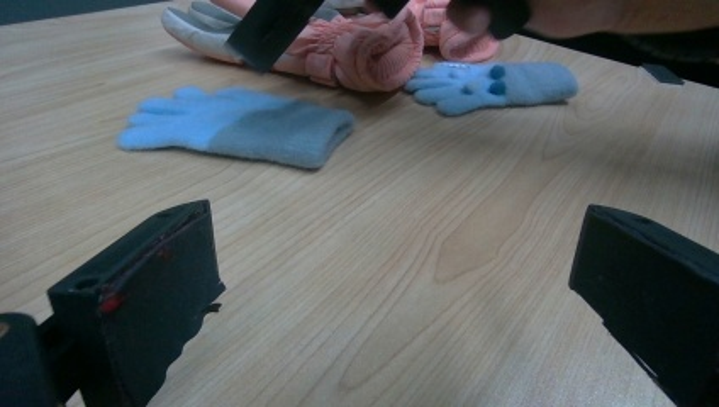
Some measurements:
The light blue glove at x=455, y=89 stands 20 millimeters high.
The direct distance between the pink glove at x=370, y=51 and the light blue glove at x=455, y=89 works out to 76 millimeters.
